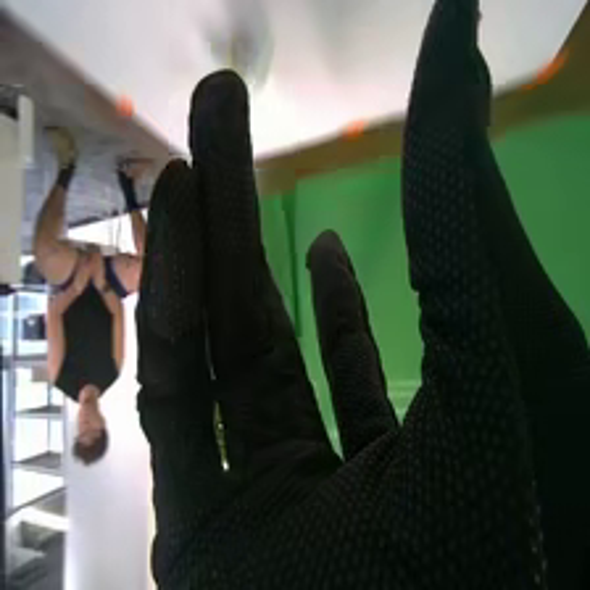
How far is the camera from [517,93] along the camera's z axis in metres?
0.236

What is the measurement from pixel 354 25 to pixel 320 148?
0.385 feet

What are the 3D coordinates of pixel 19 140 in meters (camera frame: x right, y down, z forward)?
(-1.522, -0.469, 1.618)

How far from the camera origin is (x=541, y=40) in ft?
0.630

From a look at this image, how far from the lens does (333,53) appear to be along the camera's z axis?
0.192 metres

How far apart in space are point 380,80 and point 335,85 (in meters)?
0.032

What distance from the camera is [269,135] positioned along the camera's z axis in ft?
0.875

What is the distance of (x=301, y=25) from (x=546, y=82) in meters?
0.197

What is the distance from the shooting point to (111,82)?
0.656 ft

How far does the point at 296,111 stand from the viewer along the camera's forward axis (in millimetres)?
241

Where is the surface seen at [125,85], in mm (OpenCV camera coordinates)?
(-118, -80, 202)

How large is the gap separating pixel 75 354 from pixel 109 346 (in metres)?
0.219

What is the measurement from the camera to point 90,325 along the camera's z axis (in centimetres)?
194.5

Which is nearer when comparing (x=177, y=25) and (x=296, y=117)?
(x=177, y=25)

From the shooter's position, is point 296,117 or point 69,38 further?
point 296,117

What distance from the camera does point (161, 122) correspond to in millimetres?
238

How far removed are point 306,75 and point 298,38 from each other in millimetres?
27

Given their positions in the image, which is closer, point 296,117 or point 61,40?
point 61,40

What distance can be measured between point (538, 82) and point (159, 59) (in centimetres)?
27.5

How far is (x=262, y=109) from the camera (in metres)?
0.235

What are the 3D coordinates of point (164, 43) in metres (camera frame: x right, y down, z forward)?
(-0.079, -0.084, 0.176)
